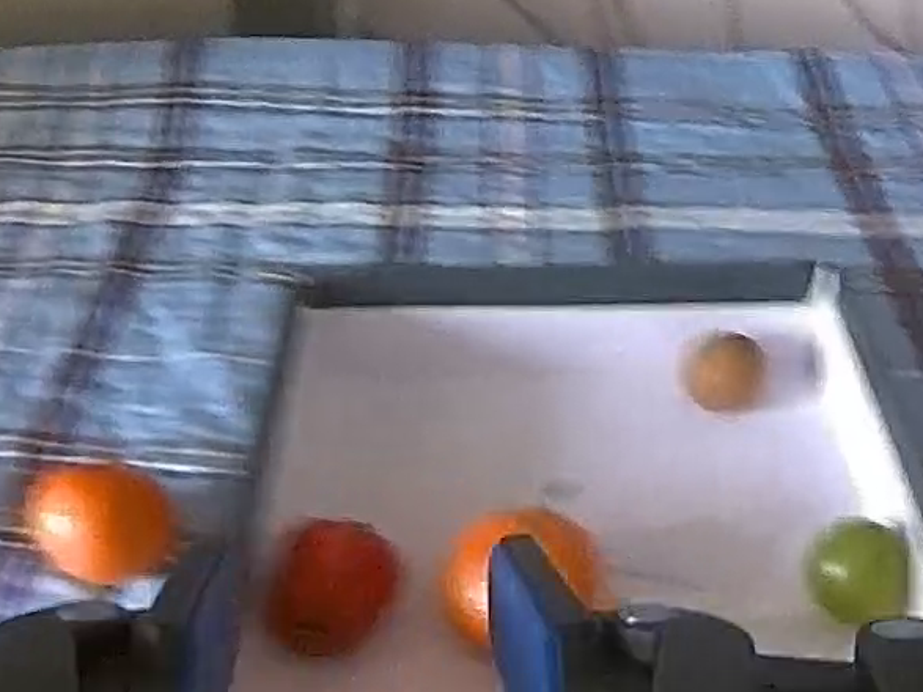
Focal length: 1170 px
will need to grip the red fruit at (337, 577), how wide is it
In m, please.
0.028 meters

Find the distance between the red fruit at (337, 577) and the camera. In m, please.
0.276 meters

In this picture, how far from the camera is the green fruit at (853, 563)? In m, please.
0.269 meters

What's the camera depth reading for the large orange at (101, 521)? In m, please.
0.302 meters

